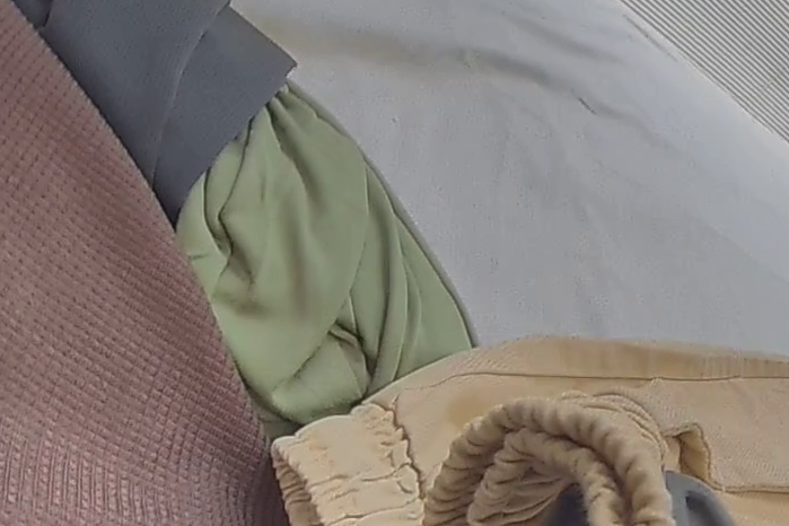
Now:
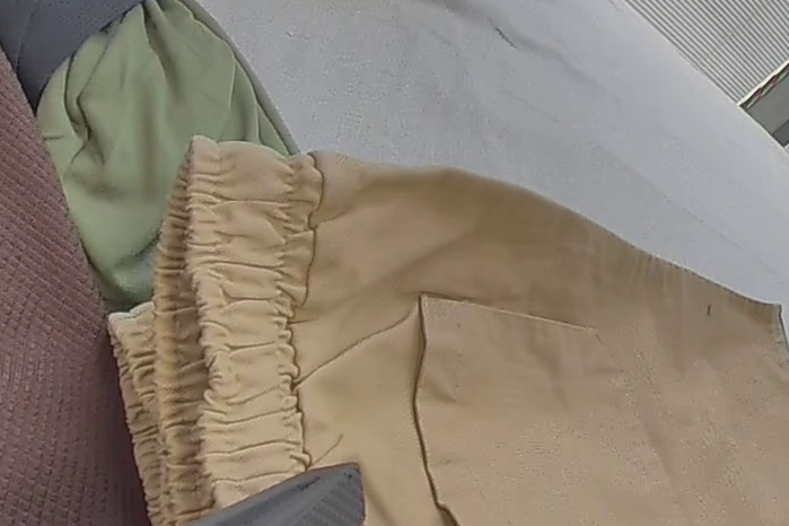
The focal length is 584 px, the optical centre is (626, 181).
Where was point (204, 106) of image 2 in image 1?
[345, 214]
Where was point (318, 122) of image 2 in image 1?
[436, 210]
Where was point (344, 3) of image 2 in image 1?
[443, 85]
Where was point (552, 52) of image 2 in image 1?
[631, 118]
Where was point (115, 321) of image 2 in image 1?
[282, 446]
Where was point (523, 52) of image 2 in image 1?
[606, 121]
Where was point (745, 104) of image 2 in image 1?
out of view
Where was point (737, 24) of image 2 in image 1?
out of view
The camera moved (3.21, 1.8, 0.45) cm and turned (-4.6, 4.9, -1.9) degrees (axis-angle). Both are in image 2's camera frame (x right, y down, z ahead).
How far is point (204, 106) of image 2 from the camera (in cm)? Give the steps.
In image 1: (345, 214)
Lens distortion: too large to triangulate
Depth ~ 16.4 cm
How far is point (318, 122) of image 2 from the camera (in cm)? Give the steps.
In image 1: (436, 210)
Lens distortion: too large to triangulate
Depth ~ 24.9 cm
